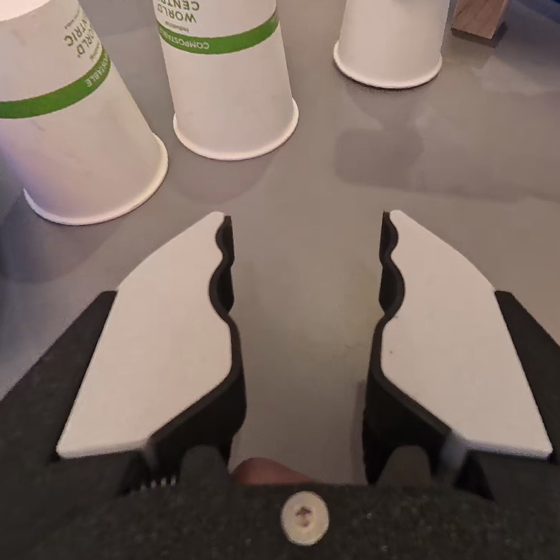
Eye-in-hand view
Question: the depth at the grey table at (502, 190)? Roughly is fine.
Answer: 235 millimeters

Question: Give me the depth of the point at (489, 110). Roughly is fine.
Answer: 272 millimeters

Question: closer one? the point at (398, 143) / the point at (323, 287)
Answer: the point at (323, 287)

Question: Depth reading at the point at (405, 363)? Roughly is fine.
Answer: 74 millimeters

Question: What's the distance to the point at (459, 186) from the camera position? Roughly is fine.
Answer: 239 millimeters

